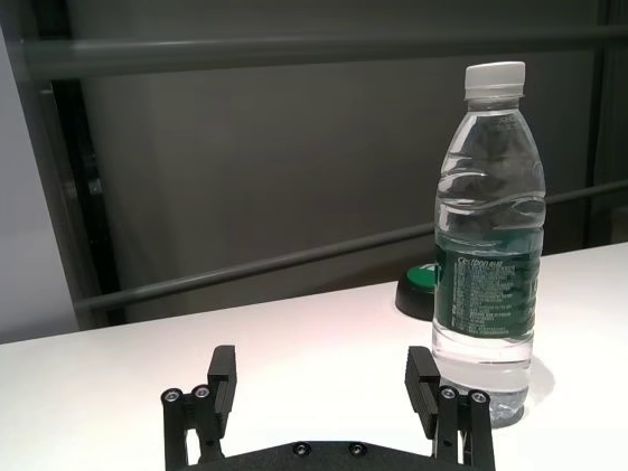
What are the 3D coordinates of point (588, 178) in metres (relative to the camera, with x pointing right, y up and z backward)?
(0.837, 0.174, -1.361)

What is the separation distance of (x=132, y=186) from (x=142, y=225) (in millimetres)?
78

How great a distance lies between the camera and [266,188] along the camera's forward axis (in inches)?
35.92

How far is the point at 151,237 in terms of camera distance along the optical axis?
2.790ft

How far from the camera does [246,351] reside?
0.40 metres

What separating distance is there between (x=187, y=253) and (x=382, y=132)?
0.50m

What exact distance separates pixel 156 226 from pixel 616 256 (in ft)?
2.46

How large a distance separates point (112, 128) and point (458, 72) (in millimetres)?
777

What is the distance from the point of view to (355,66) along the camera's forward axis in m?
0.93

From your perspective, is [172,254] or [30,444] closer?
[30,444]

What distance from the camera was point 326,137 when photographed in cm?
94.1

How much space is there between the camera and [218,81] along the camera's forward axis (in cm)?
82.3

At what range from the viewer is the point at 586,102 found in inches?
50.36

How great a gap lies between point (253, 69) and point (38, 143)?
1.557 ft

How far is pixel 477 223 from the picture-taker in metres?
0.25

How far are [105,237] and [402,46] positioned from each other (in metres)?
0.66

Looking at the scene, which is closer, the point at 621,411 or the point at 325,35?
the point at 621,411

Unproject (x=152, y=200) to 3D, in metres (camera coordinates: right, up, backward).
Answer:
(-0.310, 0.067, -0.832)

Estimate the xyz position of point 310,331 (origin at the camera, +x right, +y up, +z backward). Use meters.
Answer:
(-0.004, -0.095, -0.432)

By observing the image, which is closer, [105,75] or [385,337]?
[385,337]

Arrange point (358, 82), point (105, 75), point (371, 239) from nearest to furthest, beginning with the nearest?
point (105, 75), point (371, 239), point (358, 82)

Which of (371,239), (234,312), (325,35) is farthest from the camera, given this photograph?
(371,239)

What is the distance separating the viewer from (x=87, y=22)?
28.56 inches
